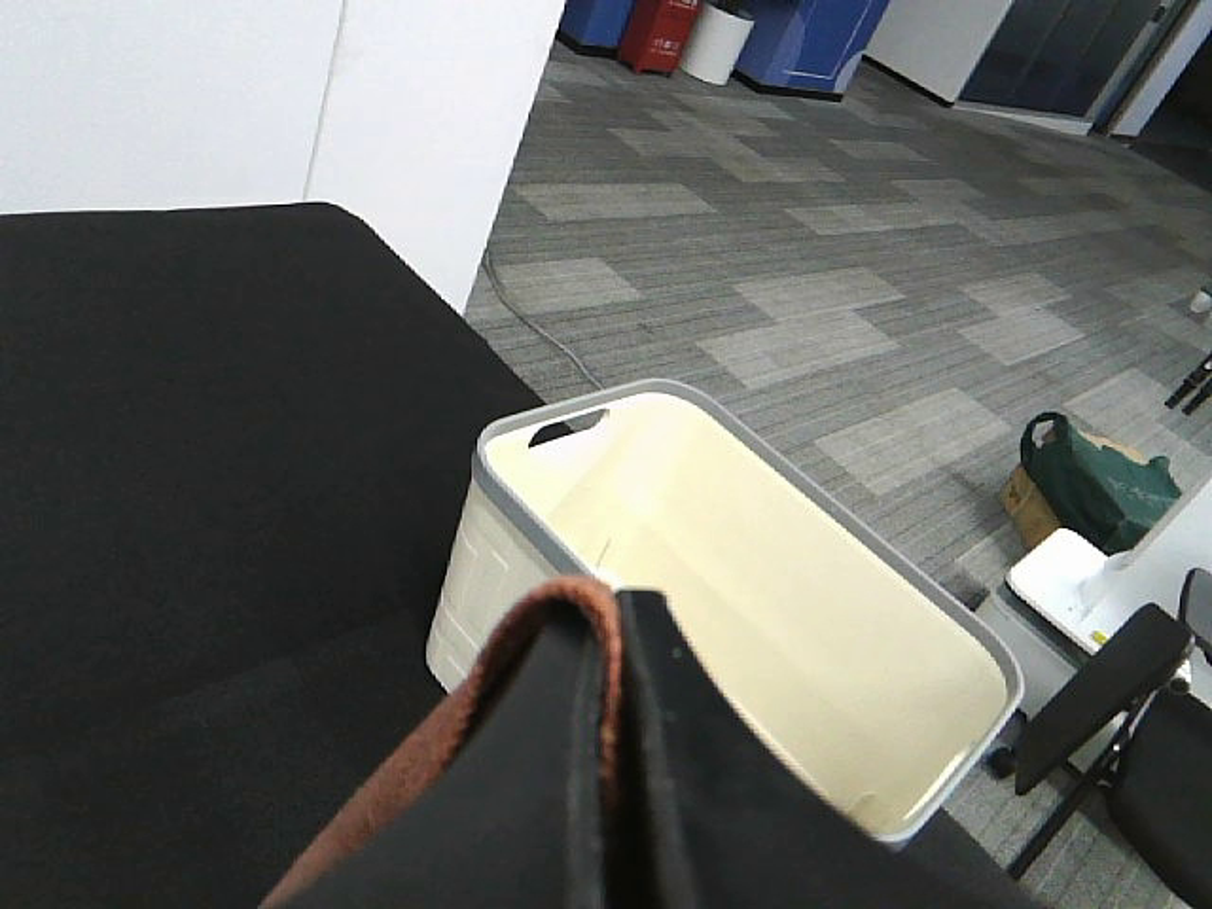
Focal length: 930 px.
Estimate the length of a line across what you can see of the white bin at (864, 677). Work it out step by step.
Real size ≈ 38.6 cm
Edges: (467, 502), (1020, 695)
Size in pixels = √((1020 - 467)² + (695 - 502)²) = 586 px
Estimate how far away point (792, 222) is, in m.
4.049
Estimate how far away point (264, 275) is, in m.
1.070
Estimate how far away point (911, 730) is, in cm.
69.0
